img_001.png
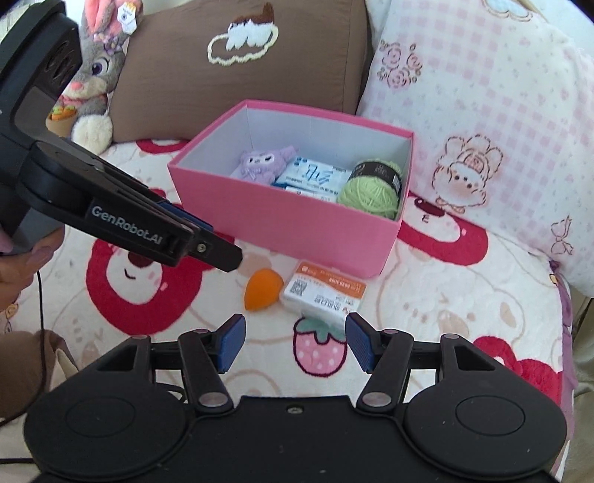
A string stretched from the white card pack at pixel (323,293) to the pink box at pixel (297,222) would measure 81 millimetres.
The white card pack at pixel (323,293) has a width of 56 millimetres.
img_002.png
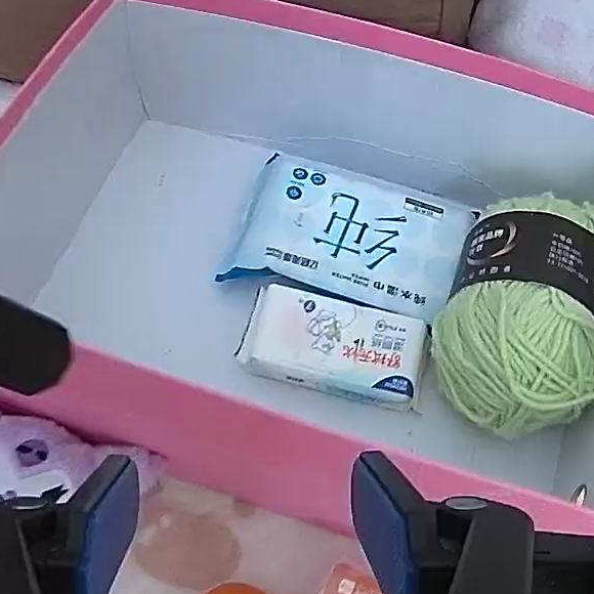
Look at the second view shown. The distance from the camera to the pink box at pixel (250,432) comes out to 258 millimetres.
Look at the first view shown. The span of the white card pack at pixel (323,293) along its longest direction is 81 millimetres.
